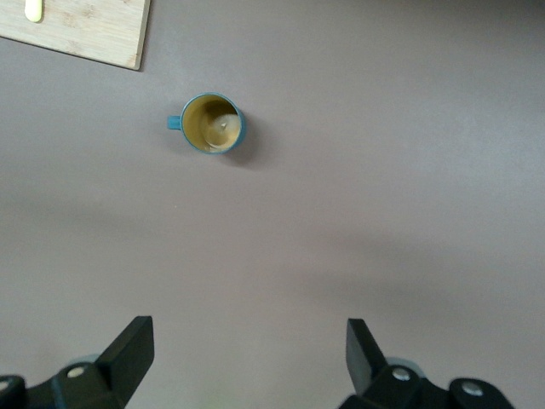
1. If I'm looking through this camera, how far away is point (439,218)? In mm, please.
Approximately 554 mm.
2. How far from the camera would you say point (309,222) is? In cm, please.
56.2 cm, roughly.
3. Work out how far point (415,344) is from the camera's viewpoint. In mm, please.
Somewhere near 600 mm.
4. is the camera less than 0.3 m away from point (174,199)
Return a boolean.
False
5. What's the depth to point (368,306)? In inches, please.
It's 23.1 in away.
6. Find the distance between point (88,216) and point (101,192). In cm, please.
Looks like 4.9 cm.
